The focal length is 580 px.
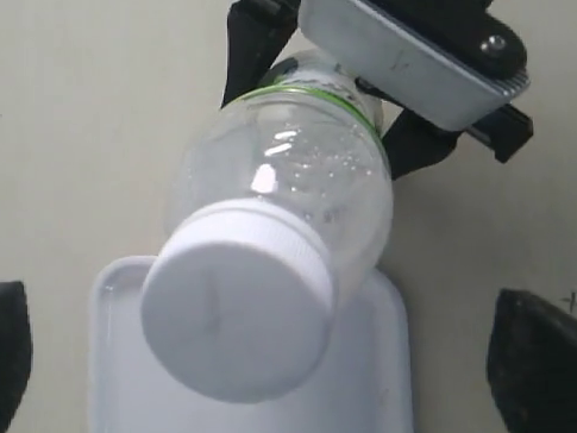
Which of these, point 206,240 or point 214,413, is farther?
point 214,413

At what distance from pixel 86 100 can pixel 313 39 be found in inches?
9.60

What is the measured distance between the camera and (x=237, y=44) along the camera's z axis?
0.868 feet

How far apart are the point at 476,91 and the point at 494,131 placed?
9.8cm

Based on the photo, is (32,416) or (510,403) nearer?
(510,403)

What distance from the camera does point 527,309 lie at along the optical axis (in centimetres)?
11.0

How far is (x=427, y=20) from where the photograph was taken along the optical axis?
17.2 centimetres

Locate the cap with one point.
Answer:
(236, 301)

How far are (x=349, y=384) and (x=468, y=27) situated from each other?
214mm

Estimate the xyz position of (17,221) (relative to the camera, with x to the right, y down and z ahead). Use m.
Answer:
(-0.185, 0.004, 0.396)

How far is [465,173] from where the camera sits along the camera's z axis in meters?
0.32

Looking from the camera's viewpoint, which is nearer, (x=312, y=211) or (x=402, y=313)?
(x=312, y=211)

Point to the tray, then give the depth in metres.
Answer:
(114,413), 0.368 metres

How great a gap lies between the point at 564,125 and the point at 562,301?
0.09 meters

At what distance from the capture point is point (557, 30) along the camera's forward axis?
0.999ft

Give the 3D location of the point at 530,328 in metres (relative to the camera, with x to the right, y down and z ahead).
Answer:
(0.043, 0.020, 0.109)

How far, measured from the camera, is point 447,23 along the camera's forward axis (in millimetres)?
173

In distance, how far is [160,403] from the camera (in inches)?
14.17

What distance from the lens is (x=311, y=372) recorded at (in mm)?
118
